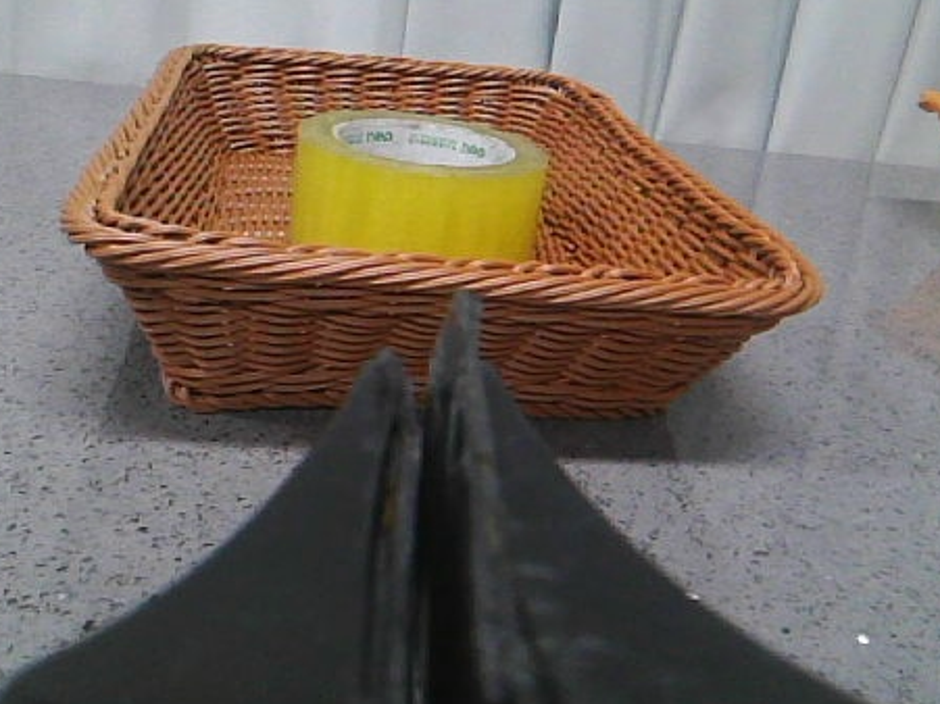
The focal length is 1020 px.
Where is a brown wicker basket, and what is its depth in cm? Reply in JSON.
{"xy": [645, 294], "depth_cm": 30.2}
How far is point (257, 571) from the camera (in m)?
0.07
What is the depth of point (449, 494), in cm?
9.6
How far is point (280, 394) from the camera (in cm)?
33.0
